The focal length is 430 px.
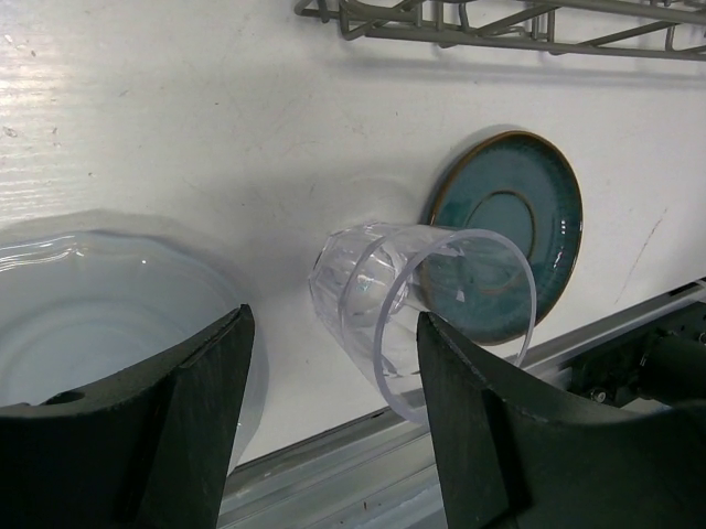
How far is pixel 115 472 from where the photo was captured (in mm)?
65

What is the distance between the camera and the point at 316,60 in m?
0.211

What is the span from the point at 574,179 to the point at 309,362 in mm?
220

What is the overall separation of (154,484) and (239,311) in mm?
69

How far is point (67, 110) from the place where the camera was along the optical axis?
17.1 cm

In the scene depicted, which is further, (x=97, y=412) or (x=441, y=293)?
(x=441, y=293)

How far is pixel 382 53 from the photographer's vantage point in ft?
0.742

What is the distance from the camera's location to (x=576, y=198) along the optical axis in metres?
0.306

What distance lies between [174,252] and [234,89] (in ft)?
0.261

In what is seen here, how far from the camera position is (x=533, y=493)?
2.37 inches

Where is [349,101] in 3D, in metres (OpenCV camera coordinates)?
(-0.001, -0.086, 0.224)

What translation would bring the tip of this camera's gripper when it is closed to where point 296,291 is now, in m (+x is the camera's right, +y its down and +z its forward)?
(-0.024, -0.005, 0.085)

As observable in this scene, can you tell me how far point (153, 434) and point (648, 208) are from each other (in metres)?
0.421

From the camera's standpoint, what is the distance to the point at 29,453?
0.050 meters

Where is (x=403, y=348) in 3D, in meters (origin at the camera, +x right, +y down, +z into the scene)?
(0.033, 0.052, 0.278)

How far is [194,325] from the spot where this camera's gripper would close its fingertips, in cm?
8.8

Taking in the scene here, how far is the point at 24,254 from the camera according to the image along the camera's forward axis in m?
0.164

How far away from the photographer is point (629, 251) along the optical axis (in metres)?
0.371

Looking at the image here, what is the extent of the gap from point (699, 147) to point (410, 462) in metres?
0.375

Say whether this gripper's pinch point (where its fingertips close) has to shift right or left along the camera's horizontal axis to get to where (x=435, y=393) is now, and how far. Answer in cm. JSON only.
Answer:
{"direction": "right", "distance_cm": 2.9}

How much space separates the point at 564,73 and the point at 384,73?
0.466ft

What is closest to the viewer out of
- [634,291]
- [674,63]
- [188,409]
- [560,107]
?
[188,409]

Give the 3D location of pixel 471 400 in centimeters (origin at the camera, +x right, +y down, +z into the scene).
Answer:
(2.3, 2.6, 8.3)

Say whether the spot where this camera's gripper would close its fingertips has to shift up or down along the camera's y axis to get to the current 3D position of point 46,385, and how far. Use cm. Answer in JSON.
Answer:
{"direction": "down", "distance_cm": 3.3}

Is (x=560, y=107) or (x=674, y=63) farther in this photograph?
(x=674, y=63)

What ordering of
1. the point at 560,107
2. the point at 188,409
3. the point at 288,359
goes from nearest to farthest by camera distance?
the point at 188,409, the point at 288,359, the point at 560,107
